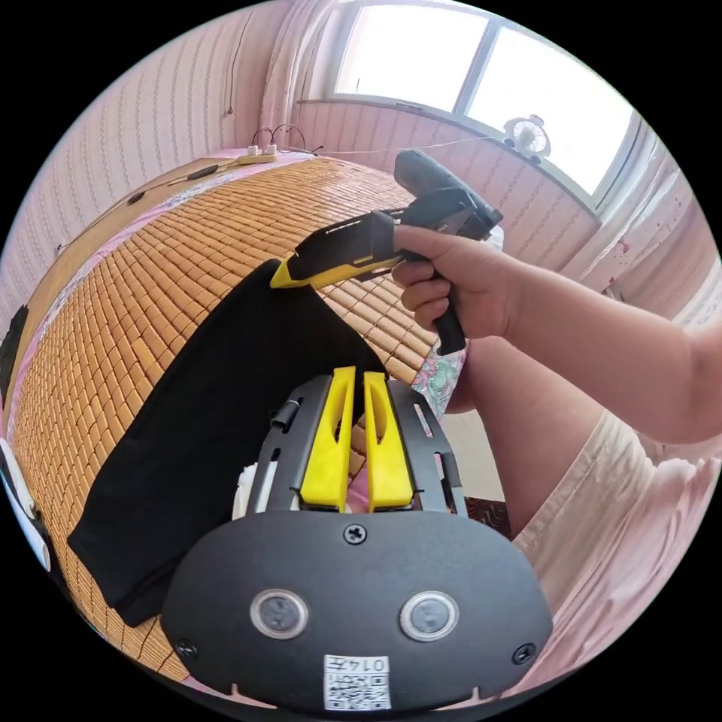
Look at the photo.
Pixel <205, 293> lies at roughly 26.6cm from the camera.
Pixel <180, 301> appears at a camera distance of 25.6cm.
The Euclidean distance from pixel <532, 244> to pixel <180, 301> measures 165.2cm.
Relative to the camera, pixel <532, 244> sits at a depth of 92.3cm.
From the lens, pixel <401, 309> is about 31.8cm away.
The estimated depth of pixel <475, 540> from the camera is 4.1cm.
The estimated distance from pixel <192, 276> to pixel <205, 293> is 7.3cm.
